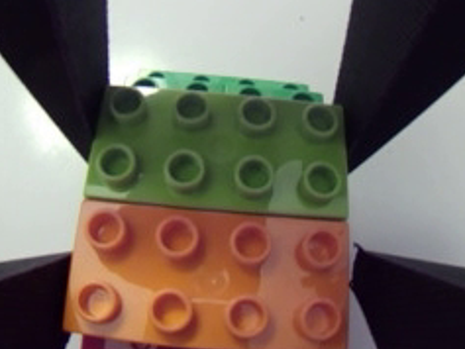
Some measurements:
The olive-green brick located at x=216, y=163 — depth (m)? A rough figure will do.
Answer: About 0.10 metres.
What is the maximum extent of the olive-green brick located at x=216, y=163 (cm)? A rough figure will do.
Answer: About 6 centimetres.
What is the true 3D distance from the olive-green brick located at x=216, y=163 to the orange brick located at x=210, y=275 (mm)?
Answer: About 26 millimetres.
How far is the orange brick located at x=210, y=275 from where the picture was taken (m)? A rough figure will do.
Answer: About 0.09 metres.
